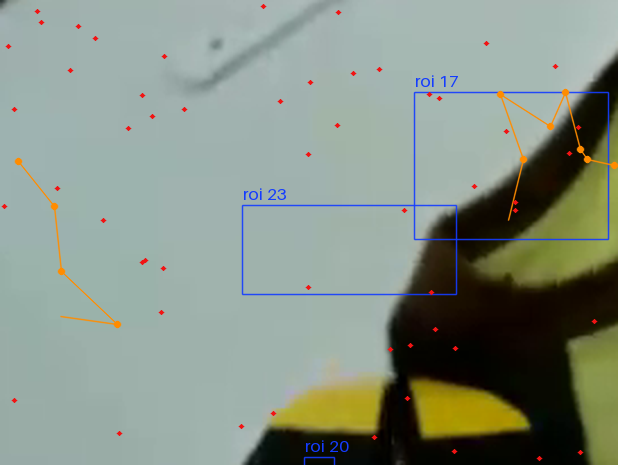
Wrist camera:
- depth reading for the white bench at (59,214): 8.7 inches
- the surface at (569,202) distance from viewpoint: 5.6 inches
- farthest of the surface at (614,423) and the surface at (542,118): the surface at (542,118)
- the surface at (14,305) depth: 7.6 inches
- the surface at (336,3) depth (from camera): 10.4 inches
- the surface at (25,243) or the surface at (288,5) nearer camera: the surface at (25,243)
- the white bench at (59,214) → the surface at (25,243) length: 1.0 inches
